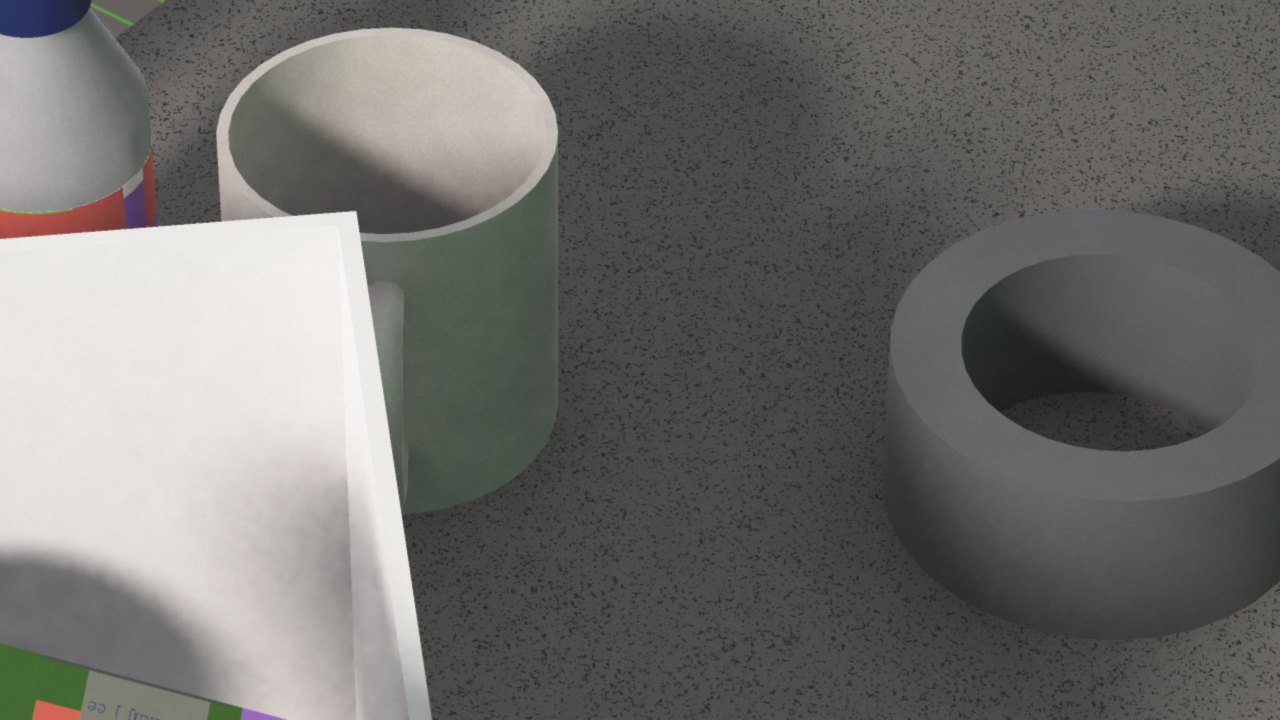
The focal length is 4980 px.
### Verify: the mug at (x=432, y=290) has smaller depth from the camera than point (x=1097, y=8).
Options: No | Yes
Yes

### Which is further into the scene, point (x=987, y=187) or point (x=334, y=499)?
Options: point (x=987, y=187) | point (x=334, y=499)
point (x=987, y=187)

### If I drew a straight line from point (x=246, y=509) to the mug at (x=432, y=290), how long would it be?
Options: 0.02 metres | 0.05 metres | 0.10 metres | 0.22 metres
0.10 metres

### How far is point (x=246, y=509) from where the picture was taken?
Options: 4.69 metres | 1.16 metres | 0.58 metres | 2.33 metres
1.16 metres

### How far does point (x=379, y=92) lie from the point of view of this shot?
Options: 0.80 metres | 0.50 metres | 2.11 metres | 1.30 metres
1.30 metres

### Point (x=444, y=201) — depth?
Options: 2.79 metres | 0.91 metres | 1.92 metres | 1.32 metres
1.32 metres

